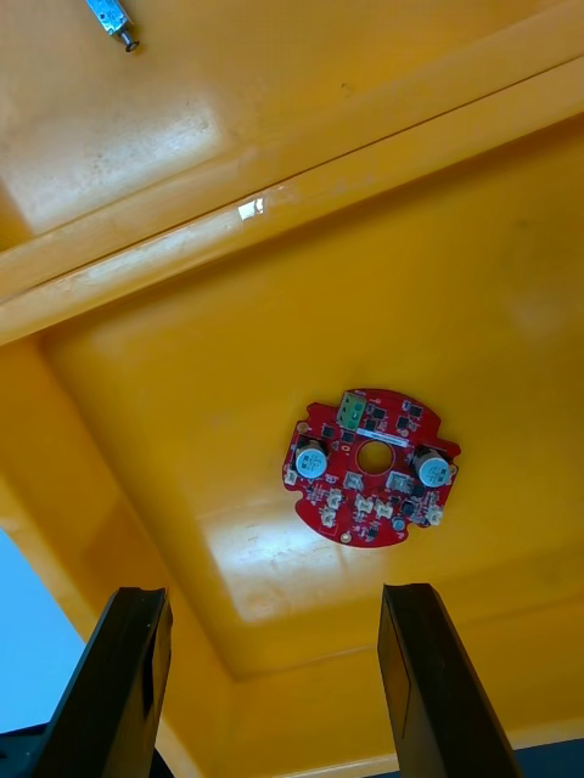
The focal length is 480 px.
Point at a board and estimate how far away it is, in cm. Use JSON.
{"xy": [371, 469], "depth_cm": 26.0}
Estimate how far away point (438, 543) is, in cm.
28.2
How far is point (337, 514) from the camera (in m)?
0.262
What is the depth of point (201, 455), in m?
0.271
